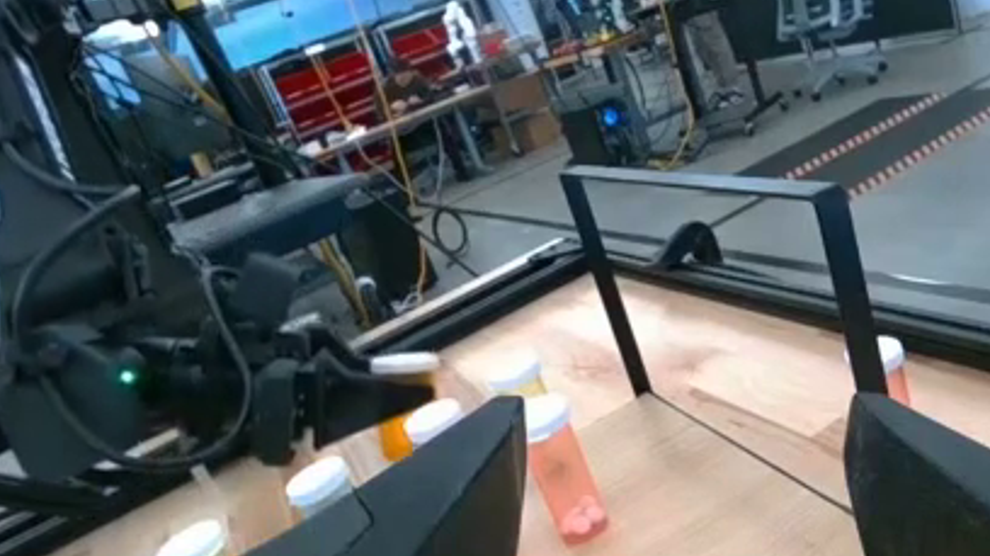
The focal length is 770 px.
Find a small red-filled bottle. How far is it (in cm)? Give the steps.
Position in the image: (554, 457)
Endpoints: (535, 398), (585, 540)
Apparent span = √((585 - 535)² + (540 - 398)²) = 151 px
True span ≈ 7.0 cm
Distance from the camera = focal length × true span / apparent span = 770 × 7.0 / 151 = 35.7 cm
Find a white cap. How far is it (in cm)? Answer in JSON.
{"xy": [188, 549], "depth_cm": 35.0}
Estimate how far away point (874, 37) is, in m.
3.96
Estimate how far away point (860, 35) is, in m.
3.98
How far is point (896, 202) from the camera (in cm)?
259.9
